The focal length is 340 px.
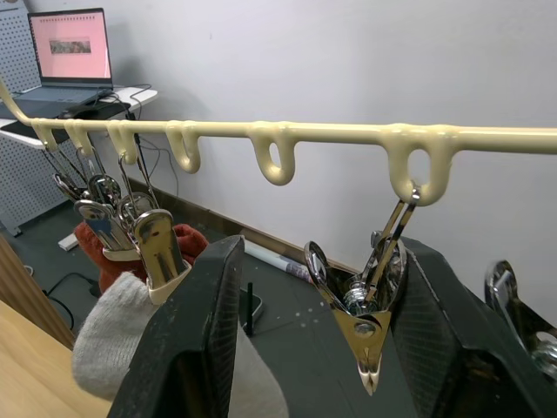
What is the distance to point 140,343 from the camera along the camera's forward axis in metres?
0.063

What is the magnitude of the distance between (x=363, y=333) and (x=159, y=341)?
0.179ft

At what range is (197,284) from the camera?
7.3cm

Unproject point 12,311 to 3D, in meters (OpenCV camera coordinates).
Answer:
(-0.297, 0.116, 0.374)

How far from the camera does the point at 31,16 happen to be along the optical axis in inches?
44.95

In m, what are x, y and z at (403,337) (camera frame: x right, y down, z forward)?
(0.030, 0.031, 0.081)

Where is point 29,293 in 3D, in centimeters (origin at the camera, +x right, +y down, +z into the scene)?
(-34.9, 12.1, 46.9)

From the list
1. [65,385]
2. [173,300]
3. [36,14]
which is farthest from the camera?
[36,14]

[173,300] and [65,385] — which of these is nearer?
[173,300]

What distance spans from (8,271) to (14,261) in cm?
1.4

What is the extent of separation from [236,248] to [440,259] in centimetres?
5.1

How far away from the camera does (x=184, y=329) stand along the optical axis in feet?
0.207

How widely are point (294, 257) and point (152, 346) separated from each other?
3.818ft

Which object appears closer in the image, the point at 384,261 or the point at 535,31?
the point at 384,261

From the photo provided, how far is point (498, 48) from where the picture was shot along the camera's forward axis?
2.008 feet

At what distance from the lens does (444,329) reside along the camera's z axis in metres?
0.064

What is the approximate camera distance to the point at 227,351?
73mm

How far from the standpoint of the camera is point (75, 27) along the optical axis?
3.535 ft

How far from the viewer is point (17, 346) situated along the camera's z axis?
1.108 ft

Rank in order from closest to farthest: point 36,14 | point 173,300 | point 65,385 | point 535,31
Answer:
point 173,300, point 65,385, point 535,31, point 36,14

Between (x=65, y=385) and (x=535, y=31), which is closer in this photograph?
(x=65, y=385)
